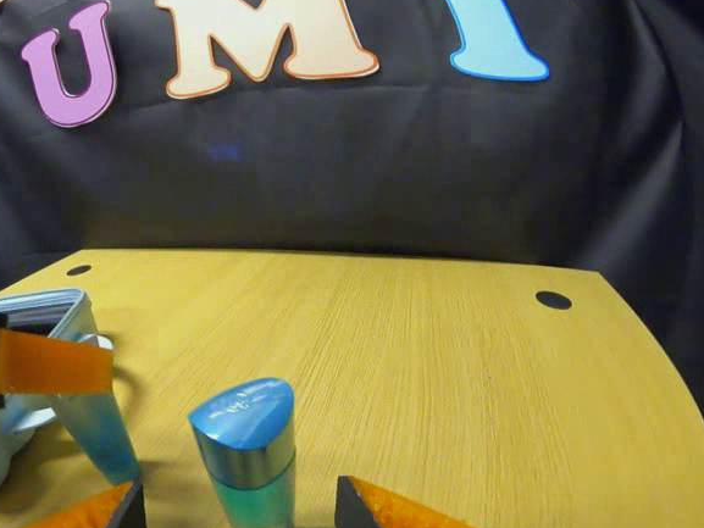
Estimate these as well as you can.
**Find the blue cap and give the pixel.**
(x=247, y=467)

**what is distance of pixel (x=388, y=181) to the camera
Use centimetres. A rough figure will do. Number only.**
68

